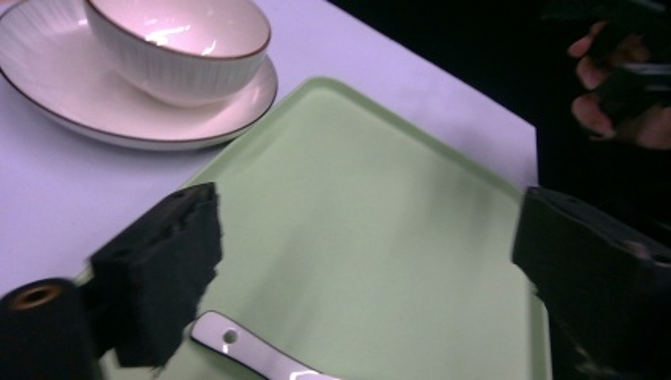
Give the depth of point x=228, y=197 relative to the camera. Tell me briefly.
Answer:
The depth of point x=228, y=197 is 23.2 cm.
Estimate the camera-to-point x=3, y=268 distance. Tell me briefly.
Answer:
Point x=3, y=268 appears at a camera distance of 16.2 cm.
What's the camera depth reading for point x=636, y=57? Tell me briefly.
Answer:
Relative to the camera, point x=636, y=57 sits at a depth of 27.8 cm.
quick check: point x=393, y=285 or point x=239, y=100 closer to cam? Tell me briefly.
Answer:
Between point x=393, y=285 and point x=239, y=100, the lens is nearest to point x=393, y=285.
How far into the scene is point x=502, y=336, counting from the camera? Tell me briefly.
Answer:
The estimated depth of point x=502, y=336 from the camera is 24.3 cm.
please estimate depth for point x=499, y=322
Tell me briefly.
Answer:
Seen from the camera, point x=499, y=322 lies at a depth of 25.0 cm.
